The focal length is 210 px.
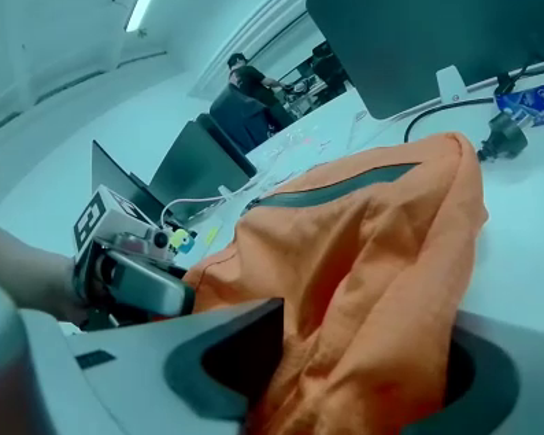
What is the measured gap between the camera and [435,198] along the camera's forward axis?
57 mm

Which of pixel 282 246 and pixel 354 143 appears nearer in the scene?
pixel 282 246

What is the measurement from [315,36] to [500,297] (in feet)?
12.293

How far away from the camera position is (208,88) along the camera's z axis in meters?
3.542

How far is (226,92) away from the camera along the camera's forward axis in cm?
123.7

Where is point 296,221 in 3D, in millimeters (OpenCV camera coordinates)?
(14, 2, 117)

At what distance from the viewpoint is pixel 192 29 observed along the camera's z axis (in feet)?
9.136

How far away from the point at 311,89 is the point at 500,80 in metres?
2.838

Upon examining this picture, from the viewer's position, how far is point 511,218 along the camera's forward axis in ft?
0.279

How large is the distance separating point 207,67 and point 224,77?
1.577 feet

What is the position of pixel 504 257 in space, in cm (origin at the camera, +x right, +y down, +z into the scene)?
(14.6, 3.1, 8.0)

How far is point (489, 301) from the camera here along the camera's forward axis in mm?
77

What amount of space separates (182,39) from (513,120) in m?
4.575

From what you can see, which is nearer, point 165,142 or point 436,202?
point 436,202

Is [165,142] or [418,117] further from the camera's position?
[165,142]

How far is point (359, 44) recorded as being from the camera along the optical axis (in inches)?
9.06

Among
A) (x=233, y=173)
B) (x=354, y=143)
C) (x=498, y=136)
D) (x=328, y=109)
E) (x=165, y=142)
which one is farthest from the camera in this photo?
(x=165, y=142)

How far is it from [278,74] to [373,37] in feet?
12.220

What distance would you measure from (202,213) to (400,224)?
0.909m

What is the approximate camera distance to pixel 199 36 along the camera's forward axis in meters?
2.845

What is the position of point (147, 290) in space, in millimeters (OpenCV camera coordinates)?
(-94, 53, 149)

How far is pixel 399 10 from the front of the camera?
6.50 inches

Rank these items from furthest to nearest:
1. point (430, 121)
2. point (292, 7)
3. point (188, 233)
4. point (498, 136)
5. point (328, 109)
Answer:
point (292, 7) → point (328, 109) → point (188, 233) → point (430, 121) → point (498, 136)
